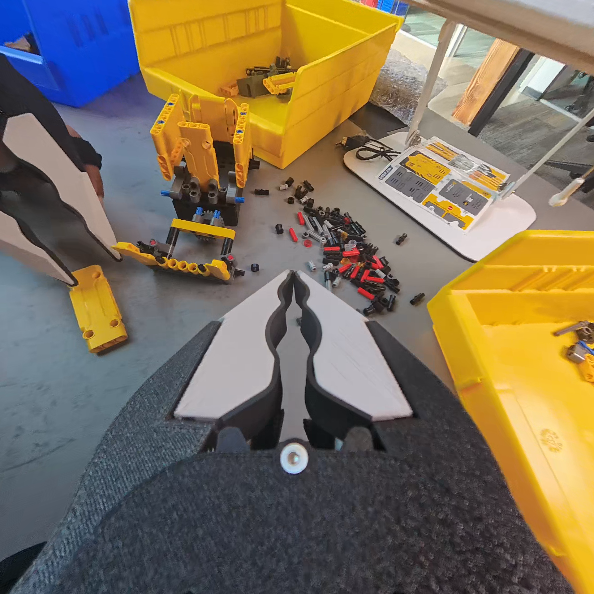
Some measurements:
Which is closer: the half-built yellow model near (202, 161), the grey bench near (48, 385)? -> the grey bench
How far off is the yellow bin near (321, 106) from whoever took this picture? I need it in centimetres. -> 29.2 centimetres
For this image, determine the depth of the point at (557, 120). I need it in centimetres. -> 237.7 centimetres
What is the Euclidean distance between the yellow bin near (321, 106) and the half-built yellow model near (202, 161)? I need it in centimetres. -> 17.4 centimetres
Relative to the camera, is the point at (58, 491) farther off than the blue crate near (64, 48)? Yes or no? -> no
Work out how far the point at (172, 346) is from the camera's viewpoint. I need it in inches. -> 7.3 inches
